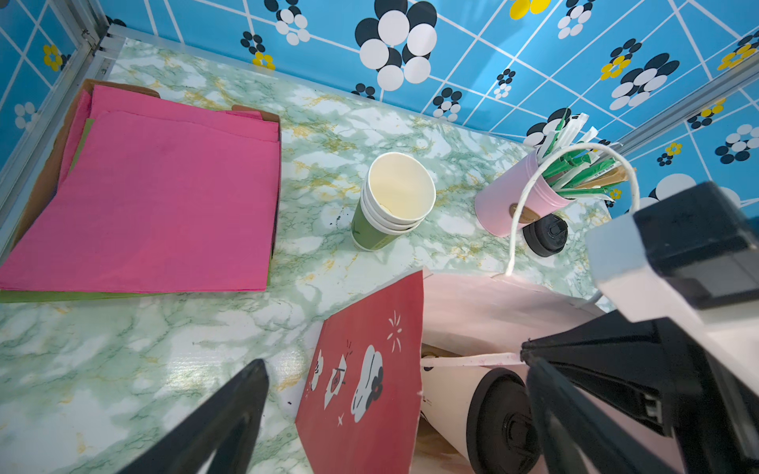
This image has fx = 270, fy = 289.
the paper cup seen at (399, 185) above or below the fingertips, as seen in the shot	above
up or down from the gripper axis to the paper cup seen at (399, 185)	down
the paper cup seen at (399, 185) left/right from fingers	right: 1.0cm
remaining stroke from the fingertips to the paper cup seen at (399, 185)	27.3cm
